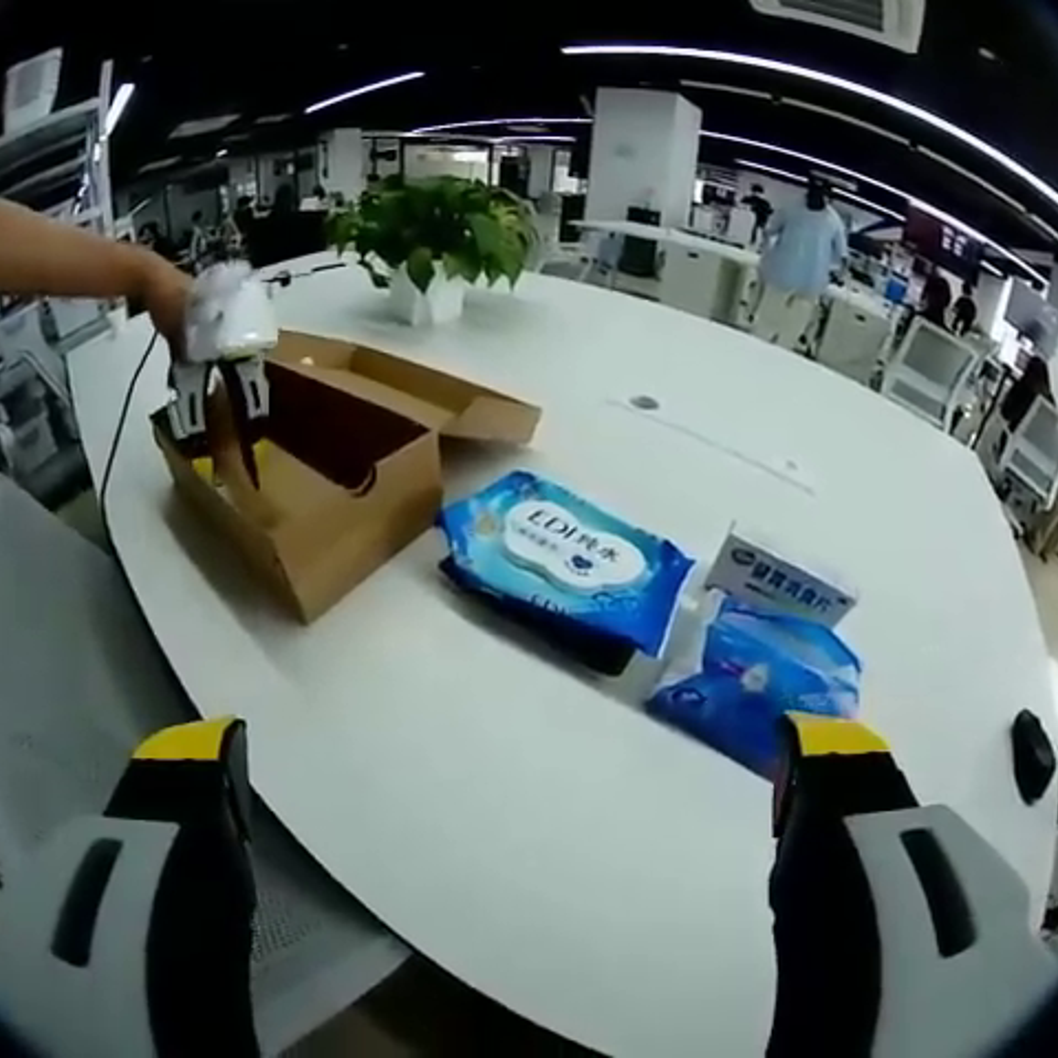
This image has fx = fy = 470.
### how long the blue soft tissue pack seen at (530,541) in real life
17.3 centimeters

